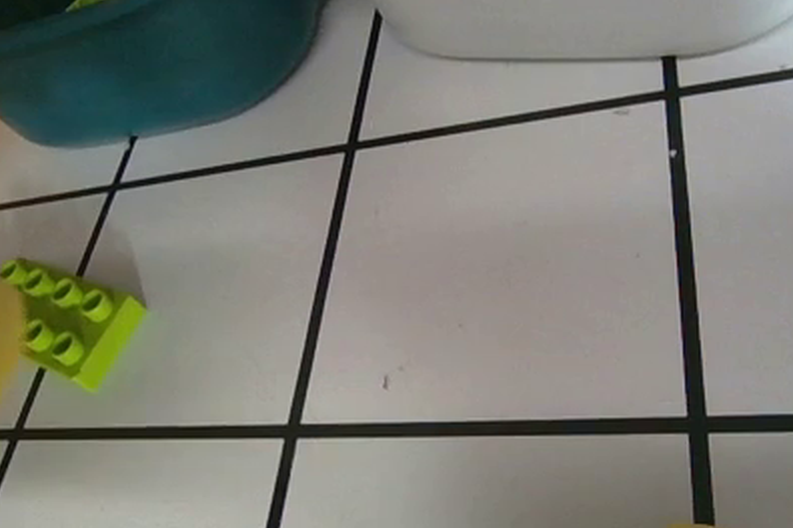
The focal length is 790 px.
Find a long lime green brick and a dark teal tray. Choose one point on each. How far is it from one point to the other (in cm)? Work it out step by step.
Long lime green brick: pixel (79, 327), depth ≈ 24.8 cm
Dark teal tray: pixel (191, 47), depth ≈ 25.6 cm
Difference in the image plane ≈ 9.6 cm
Depth difference = 25.6 − 24.8 = 0.8 cm
Total distance = √(difference in the image plane² + depth difference²) = √(9.6² + 0.8²) = 9.6 cm
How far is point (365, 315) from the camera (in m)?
0.221
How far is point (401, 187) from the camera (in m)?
0.243
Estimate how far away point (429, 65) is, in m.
0.269
